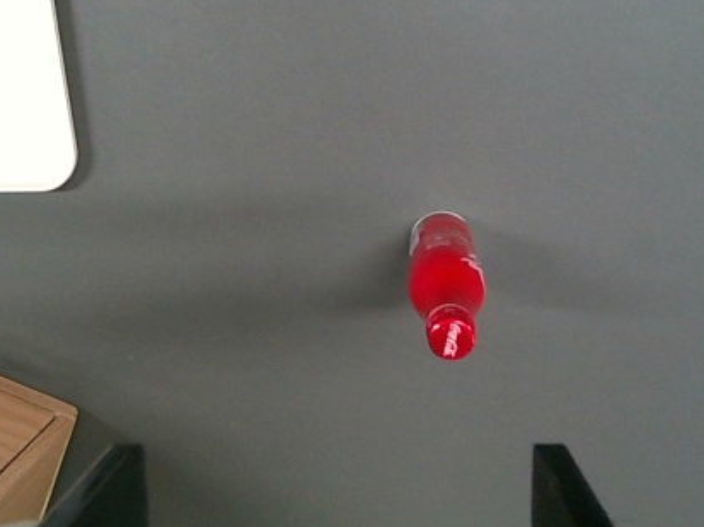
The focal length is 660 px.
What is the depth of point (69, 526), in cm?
11.0
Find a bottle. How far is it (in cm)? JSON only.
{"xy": [445, 287], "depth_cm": 41.6}
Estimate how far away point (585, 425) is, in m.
0.597
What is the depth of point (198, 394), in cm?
61.0
